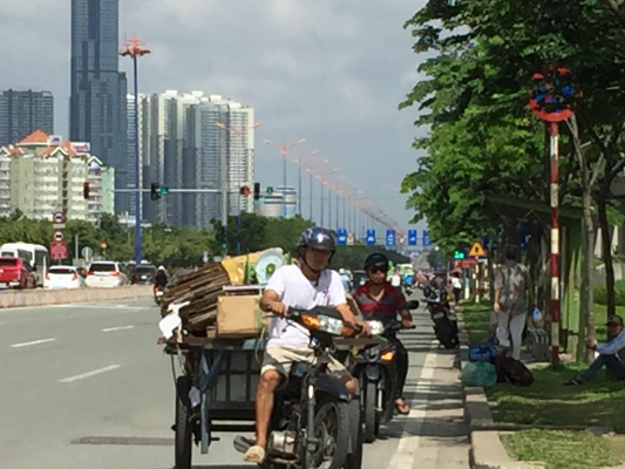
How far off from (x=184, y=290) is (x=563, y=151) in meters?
23.9

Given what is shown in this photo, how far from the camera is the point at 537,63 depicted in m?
21.4

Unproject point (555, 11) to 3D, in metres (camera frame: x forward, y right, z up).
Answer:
(18.01, 2.24, 2.06)

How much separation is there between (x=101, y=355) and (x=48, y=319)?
59.4 feet

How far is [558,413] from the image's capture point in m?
18.6

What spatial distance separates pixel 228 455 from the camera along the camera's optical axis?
618 inches

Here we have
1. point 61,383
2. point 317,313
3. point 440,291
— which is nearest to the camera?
point 317,313

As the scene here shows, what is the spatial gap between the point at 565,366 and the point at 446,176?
48.3ft

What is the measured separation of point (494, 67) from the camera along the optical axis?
76.3 ft

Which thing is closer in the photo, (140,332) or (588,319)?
(588,319)

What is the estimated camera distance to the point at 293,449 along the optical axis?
12.4 meters

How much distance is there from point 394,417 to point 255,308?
791 cm

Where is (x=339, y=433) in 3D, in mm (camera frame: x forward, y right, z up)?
(12431, 173, -1276)

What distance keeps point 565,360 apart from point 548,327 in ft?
6.60

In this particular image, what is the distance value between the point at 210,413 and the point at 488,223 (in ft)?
132

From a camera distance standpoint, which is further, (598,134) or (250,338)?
(598,134)

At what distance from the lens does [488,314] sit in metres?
62.3

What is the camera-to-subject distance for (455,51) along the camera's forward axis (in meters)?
31.4

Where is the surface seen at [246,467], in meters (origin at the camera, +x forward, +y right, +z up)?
(14.76, -0.50, -1.78)

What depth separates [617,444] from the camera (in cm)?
1470

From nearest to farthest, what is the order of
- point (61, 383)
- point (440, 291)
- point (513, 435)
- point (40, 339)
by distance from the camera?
point (513, 435)
point (61, 383)
point (40, 339)
point (440, 291)

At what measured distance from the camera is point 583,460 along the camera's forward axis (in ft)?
43.7

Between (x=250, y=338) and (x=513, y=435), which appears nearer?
(x=250, y=338)
